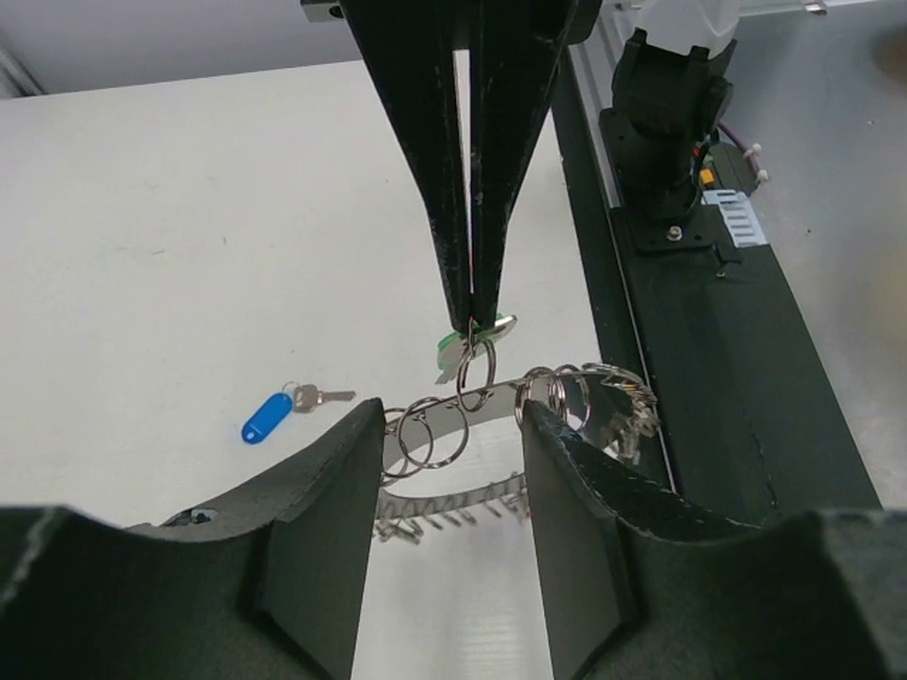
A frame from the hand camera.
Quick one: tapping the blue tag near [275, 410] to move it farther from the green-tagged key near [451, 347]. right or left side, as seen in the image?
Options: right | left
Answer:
right
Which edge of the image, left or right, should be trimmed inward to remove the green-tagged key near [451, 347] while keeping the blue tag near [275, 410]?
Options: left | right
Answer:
right
